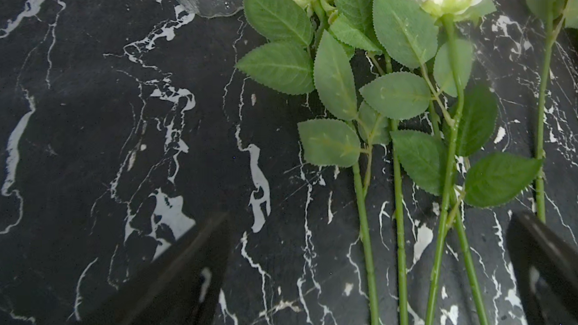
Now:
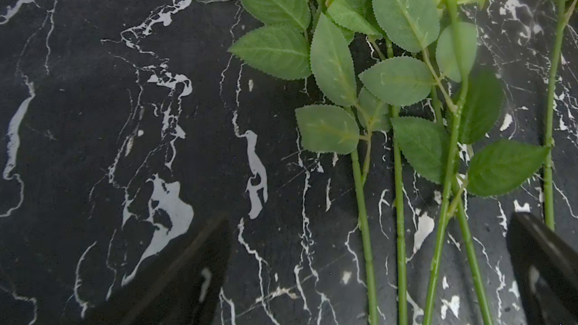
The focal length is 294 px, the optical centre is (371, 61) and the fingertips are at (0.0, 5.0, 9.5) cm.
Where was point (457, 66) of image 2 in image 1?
[453, 82]
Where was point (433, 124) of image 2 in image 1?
[431, 137]
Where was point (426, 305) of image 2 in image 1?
[427, 316]
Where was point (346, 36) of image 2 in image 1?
[347, 52]
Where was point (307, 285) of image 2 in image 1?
[310, 298]
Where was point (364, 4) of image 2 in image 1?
[364, 21]
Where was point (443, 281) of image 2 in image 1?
[442, 291]
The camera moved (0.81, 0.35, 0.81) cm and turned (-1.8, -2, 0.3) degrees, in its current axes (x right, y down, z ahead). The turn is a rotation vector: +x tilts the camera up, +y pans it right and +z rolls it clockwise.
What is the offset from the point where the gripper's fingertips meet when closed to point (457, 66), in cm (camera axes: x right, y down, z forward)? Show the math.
In image 1: (453, 82)
Lens distortion: small
Corrected for the turn = (453, 82) rotated by (1.8, 2, -0.3) degrees = (464, 72)
Parallax in x = 464 - 457 = 7 px, too small to triangulate
Depth by eye ≈ 21.0 cm
Right of the camera = (x - centre x) × depth / focal length = (457 - 371) × 21.0 / 294 = 6.1 cm
Down from the camera = (y - centre y) × depth / focal length = (66 - 61) × 21.0 / 294 = 0.4 cm
Offset = (right, down, depth) - fingertips = (6.1, 0.4, 21.0) - (0.0, 5.0, 9.5) = (6.1, -4.6, 11.5) cm
Between the fingers? no
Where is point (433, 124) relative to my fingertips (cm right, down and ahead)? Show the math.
In image 1: (431, 137)
Lens distortion: small
Corrected for the turn = (431, 137) rotated by (1.8, 2, -0.3) degrees = (442, 127)
Parallax in x = 442 - 433 = 9 px, too small to triangulate
Depth by eye ≈ 21.1 cm
Right of the camera ≈ 4.4 cm
Down from the camera ≈ 4.2 cm
Offset = (right, down, depth) - fingertips = (4.4, 4.2, 21.1) - (0.0, 5.0, 9.5) = (4.4, -0.8, 11.6) cm
Between the fingers? no
